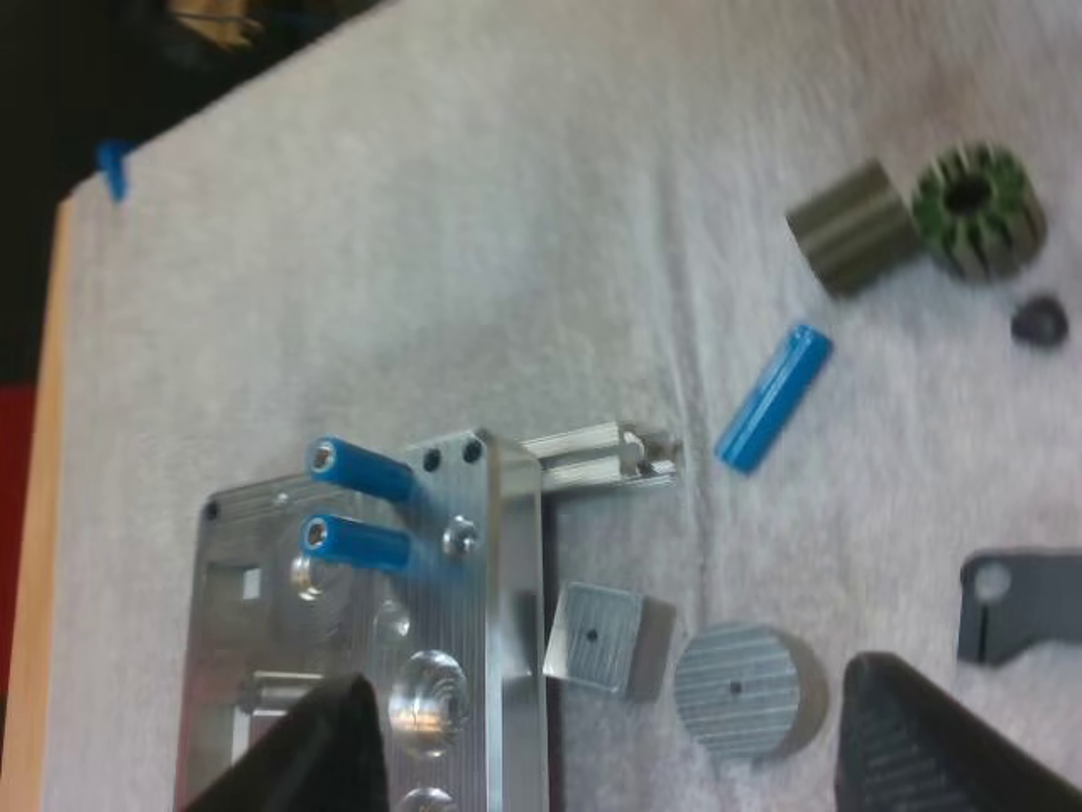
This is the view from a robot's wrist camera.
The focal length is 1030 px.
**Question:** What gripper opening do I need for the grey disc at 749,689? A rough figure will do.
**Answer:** 5 cm

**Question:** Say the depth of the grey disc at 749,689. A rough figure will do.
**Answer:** 37 cm

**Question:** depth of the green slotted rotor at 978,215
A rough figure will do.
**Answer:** 37 cm

